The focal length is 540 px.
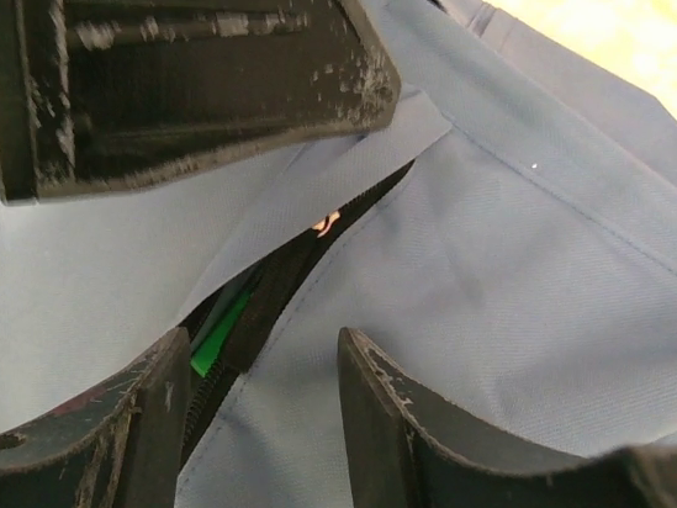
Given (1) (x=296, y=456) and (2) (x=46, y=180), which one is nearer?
(2) (x=46, y=180)

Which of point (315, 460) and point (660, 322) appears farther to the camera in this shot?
point (660, 322)

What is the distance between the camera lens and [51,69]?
6.3 cm

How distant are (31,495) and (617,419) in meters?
0.18

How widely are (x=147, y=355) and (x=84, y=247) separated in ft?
0.39

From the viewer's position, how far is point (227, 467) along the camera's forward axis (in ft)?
0.52

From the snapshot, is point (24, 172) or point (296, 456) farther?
point (296, 456)

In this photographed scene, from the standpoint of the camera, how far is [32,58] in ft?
0.20

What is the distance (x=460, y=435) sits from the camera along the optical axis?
77 millimetres

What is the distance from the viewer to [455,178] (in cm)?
19.6

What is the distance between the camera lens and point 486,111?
0.21m

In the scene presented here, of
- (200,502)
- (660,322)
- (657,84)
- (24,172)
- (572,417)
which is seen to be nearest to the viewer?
(24,172)

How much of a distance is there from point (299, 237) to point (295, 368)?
41 mm

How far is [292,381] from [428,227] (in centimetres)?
7.0

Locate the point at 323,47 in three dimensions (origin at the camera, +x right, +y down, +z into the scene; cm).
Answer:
(-0.3, -3.9, 10.2)

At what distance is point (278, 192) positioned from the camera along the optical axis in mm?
168

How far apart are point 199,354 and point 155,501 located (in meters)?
0.06

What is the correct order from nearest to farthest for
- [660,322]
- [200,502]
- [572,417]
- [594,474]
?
1. [594,474]
2. [200,502]
3. [572,417]
4. [660,322]

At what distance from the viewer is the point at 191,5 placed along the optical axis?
0.08 m

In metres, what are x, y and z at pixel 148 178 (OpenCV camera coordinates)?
(-0.030, -0.012, 0.081)

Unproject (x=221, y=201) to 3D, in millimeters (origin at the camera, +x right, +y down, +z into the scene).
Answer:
(-45, -20, 200)

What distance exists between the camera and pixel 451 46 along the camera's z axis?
0.21 meters
